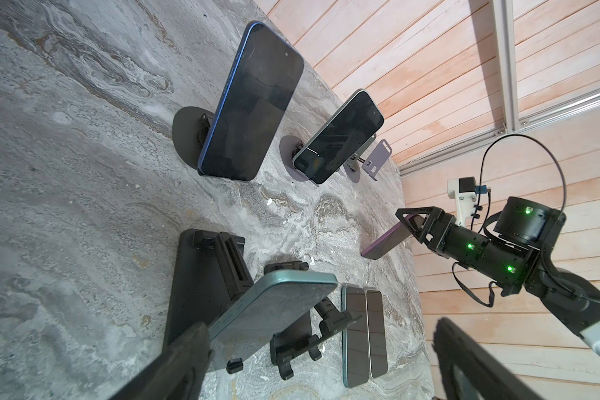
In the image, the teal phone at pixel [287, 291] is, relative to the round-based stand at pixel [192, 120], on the right.
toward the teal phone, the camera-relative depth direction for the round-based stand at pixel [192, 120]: closer
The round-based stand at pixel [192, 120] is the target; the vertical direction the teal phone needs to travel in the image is up.
